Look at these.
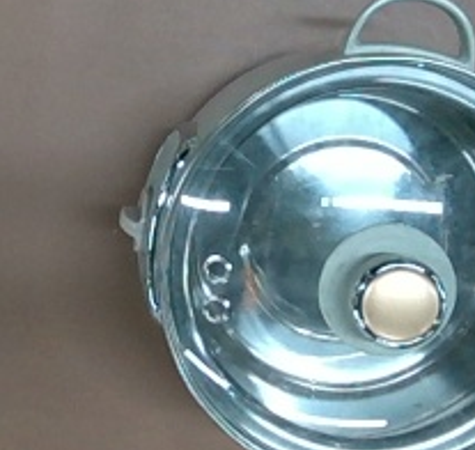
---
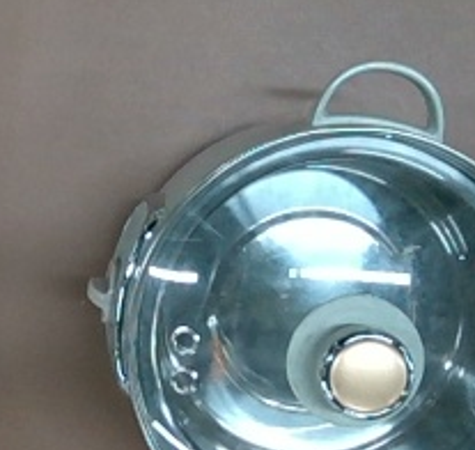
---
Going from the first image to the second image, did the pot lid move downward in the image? Yes
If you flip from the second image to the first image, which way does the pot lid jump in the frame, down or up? Up
